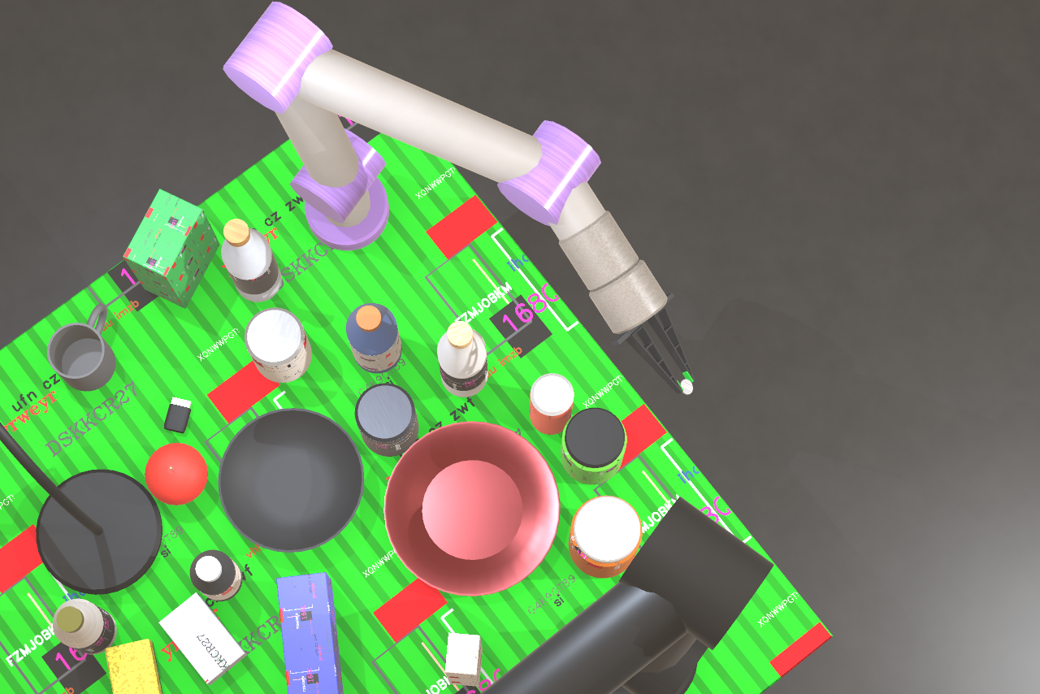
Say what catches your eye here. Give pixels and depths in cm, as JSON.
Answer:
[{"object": "bottle", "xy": [250, 262], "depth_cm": 266.7}, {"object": "box", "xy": [171, 249], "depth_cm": 266.7}]

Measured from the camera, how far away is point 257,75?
7.611ft

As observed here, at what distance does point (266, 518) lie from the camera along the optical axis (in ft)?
9.030

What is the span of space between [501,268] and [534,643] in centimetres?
48.3

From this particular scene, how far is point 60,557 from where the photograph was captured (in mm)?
2731

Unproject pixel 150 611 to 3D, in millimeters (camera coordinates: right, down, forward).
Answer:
(-460, 330, 2735)

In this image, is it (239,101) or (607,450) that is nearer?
(607,450)

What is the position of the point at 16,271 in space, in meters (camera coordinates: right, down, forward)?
(-0.796, -0.120, 3.468)

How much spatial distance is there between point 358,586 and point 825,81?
128.3 centimetres

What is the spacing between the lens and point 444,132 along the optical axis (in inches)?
94.76

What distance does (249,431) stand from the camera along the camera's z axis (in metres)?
2.751

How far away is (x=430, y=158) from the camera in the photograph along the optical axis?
286.5 centimetres

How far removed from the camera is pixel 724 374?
3.434 metres

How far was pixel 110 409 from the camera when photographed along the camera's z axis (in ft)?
9.156

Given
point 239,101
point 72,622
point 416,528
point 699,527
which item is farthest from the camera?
point 239,101

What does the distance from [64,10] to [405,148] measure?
957 mm

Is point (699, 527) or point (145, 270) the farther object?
point (145, 270)

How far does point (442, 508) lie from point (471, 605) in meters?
0.128
